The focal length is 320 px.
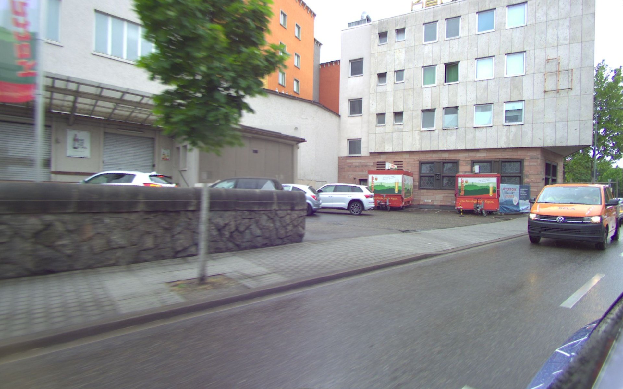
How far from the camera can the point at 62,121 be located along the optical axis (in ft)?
50.4

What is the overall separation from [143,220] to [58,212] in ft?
4.15

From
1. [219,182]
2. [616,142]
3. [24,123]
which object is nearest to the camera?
[219,182]

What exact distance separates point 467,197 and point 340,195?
891 cm

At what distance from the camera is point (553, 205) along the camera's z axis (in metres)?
9.89

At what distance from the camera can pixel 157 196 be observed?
6.12m

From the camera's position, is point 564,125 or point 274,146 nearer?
point 274,146

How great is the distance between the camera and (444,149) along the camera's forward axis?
2539cm

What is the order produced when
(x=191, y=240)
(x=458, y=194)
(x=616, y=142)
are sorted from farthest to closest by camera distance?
(x=616, y=142) → (x=458, y=194) → (x=191, y=240)

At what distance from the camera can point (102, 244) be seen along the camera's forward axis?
5.54 meters

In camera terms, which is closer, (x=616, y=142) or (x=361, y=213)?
(x=361, y=213)

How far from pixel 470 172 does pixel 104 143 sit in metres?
21.3

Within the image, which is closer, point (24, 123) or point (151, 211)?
point (151, 211)

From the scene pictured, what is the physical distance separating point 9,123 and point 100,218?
542 inches

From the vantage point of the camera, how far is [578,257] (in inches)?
300

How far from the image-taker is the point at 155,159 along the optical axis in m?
18.0

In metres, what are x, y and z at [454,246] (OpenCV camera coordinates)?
(4.12, 1.50, 9.00)

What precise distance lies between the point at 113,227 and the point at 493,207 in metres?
20.7

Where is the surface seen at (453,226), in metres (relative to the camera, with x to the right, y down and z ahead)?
(6.25, 1.47, 13.78)

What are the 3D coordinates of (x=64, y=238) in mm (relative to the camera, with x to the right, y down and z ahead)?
(-3921, 737, 5206)

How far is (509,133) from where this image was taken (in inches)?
888

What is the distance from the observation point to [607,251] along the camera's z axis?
28.4ft

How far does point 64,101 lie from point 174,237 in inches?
484
